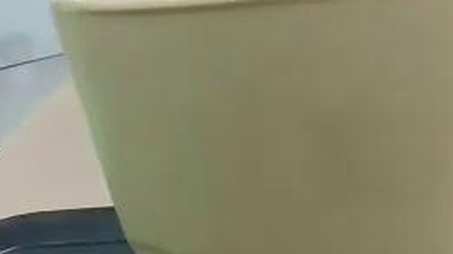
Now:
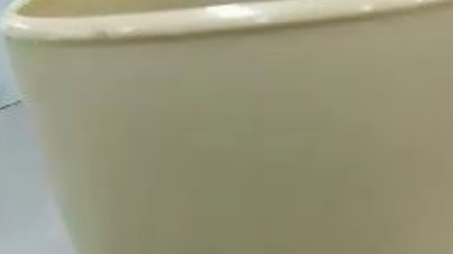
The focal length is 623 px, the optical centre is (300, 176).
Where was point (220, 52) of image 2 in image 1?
moved
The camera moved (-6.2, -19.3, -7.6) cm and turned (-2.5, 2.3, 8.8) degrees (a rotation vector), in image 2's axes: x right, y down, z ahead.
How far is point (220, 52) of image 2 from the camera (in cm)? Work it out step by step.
Match in image 1: it moved, so can't triangulate
Depth ≈ 5.8 cm
